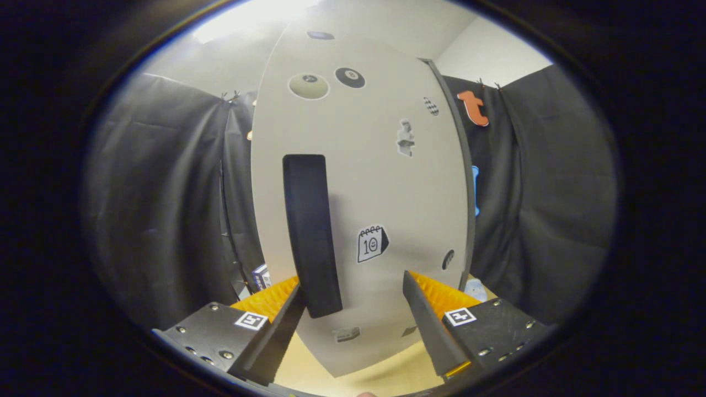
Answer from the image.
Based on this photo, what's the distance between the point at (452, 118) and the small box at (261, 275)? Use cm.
79.6
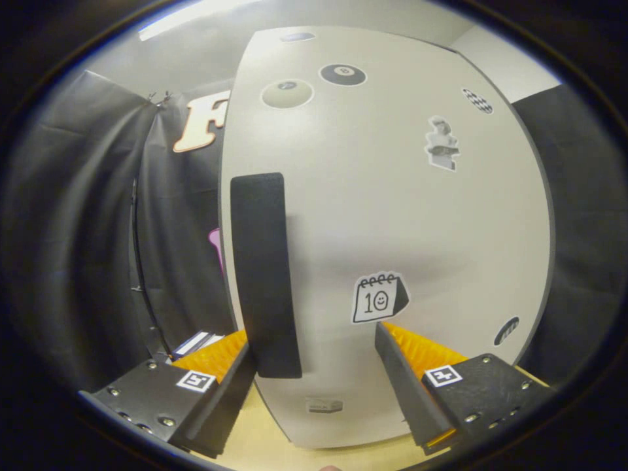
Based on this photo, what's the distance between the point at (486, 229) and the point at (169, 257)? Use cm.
81.5
